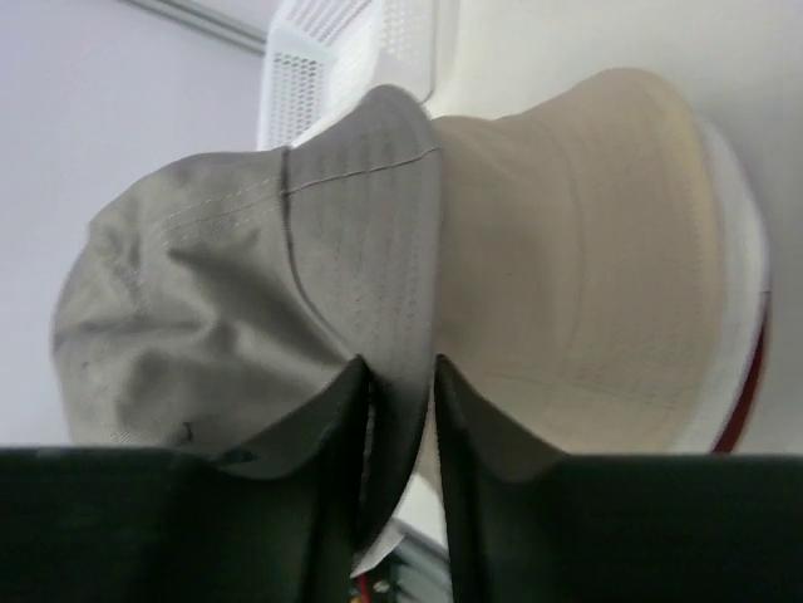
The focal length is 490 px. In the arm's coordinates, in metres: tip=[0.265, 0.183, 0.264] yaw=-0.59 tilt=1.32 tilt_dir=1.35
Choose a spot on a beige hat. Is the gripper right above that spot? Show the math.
Beige hat: pixel (611, 351)
Going straight down, the gripper lands at: (605, 377)
Offset right in the picture ~ 0.002 m
Offset up in the picture ~ 0.011 m
Picture right, in the arm's axes = (cos(yaw), sin(yaw)) = (cos(-0.59), sin(-0.59)) = (0.831, -0.556)
Picture up, in the arm's axes = (-sin(yaw), cos(yaw)) = (0.556, 0.831)
Move = offset right * picture right + offset up * picture up = 0.002 * (0.831, -0.556) + 0.011 * (0.556, 0.831) = (0.008, 0.008) m
Goal = tip + move = (0.265, 0.183) + (0.008, 0.008) = (0.273, 0.191) m
Distance to move = sqrt(0.008**2 + 0.008**2) = 0.011 m
Lined up (within 0.02 m)? 0.011 < 0.02, so yes
